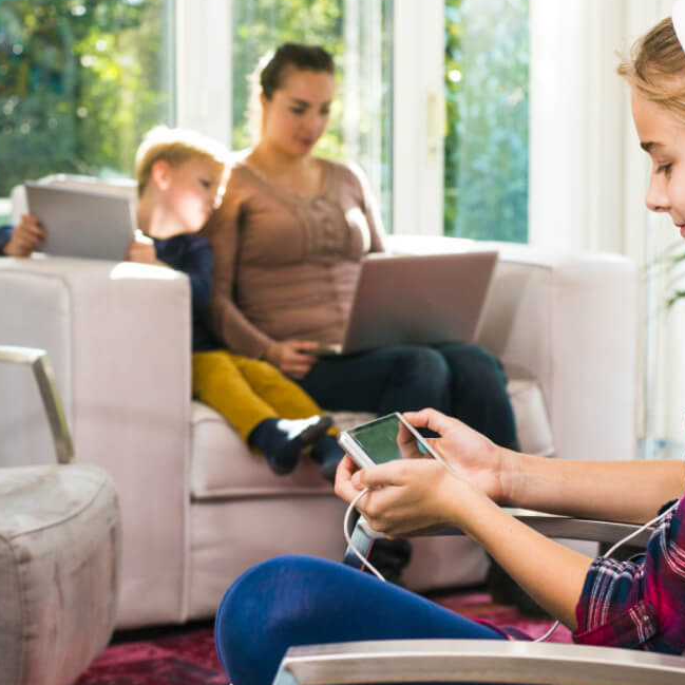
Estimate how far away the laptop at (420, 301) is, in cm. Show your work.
Edge pixels: (343, 351), (497, 253)
True size: about 34.9 cm
Size in the image = sqrt((497 - 343)^2 + (351 - 253)^2) = 183 px
Focal length: about 1510 px
Depth = focal length * true size / size in the image = 1510 * 34.9 / 183 = 288.0 cm
